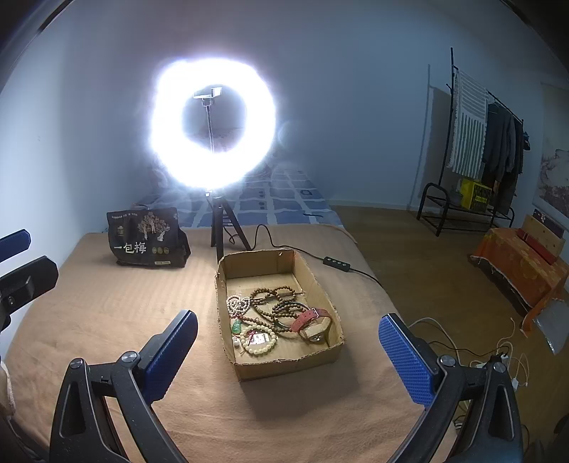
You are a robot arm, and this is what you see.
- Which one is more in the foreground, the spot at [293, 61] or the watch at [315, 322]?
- the watch at [315, 322]
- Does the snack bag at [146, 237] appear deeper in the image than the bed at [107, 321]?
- yes
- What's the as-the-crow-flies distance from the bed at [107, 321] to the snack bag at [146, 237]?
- 23.8 cm
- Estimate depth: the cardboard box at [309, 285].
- 42.8 cm
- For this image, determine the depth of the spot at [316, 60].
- 123.3 cm
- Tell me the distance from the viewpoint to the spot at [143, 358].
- 6.4 cm
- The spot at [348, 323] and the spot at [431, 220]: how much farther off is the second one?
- 135.6 cm
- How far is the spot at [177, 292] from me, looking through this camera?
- 43.6 cm
